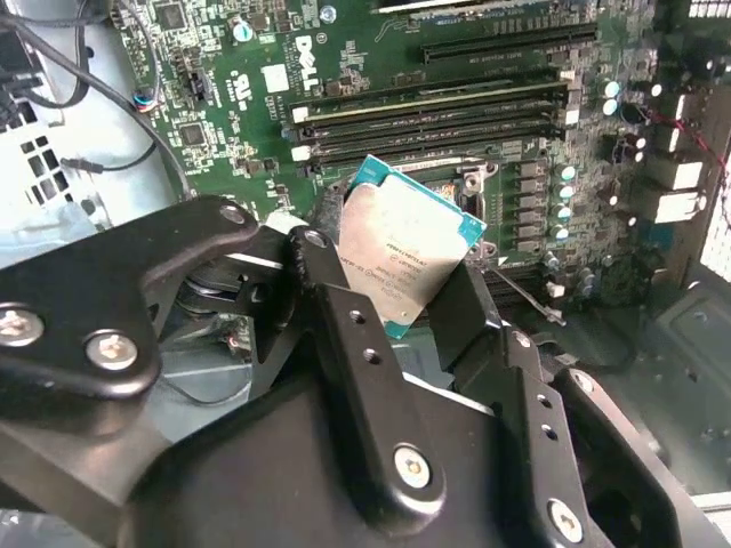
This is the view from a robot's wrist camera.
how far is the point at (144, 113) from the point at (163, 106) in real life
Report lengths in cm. 1.1 cm
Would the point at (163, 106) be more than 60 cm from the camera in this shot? no
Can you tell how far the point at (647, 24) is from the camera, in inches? 9.4 in
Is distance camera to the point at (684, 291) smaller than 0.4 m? yes
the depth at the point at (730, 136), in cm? 23.3 cm
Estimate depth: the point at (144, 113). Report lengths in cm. 24.4 cm
